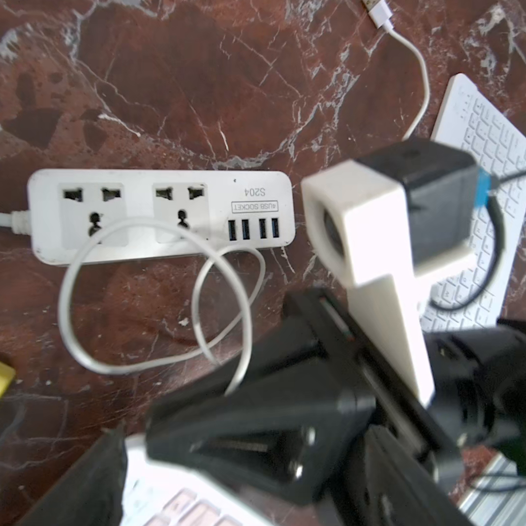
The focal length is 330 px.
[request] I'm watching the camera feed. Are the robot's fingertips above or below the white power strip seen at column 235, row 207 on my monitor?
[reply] Below
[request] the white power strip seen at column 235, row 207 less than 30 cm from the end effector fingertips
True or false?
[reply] True
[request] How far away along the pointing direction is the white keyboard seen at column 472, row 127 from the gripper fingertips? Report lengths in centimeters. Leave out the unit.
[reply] 29.7
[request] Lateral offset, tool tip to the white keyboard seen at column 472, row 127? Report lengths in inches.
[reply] right 9.2
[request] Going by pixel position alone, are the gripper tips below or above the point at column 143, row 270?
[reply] Below
